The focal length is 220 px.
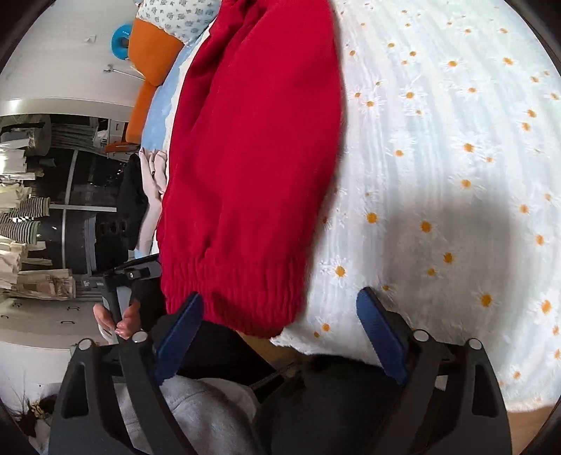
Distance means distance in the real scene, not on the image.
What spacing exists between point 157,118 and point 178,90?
0.945 feet

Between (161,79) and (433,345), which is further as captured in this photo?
(161,79)

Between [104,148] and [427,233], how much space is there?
327.3cm

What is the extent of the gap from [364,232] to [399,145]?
5.7 centimetres

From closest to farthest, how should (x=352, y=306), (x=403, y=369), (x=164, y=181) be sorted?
(x=403, y=369) < (x=352, y=306) < (x=164, y=181)

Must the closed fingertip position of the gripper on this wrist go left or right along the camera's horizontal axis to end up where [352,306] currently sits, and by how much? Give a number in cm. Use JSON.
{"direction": "right", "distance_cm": 4.5}

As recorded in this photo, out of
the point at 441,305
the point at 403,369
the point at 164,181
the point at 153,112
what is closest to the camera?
the point at 403,369

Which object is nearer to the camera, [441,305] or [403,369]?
[403,369]

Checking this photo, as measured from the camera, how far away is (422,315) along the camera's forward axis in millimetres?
96

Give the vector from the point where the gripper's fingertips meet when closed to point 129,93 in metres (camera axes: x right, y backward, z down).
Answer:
(-1.167, -0.985, -1.118)

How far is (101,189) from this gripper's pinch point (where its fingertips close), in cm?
325.6

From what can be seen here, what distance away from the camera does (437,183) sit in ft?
0.300

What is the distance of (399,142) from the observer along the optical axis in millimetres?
105

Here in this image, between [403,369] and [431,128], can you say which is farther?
[431,128]

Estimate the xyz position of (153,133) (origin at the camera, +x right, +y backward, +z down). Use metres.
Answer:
(-0.589, -0.816, -0.466)

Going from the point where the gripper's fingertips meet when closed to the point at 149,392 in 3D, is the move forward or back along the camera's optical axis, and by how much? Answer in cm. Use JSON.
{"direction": "back", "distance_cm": 8.8}

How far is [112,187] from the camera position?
7.545 feet

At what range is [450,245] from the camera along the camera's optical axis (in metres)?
0.088

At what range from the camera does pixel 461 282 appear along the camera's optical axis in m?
0.082

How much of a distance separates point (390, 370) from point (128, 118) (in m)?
2.057

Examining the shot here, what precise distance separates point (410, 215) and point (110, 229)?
1.125 ft

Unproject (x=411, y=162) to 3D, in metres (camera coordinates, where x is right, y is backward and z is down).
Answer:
(0.073, -0.101, -0.039)

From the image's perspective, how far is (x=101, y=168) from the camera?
2.149 meters

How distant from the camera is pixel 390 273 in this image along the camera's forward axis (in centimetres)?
11.1

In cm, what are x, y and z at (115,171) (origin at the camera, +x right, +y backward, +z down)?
(-228.1, -231.0, -85.8)

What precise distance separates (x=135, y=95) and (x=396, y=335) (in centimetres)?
194.2

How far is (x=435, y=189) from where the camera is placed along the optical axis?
0.304ft
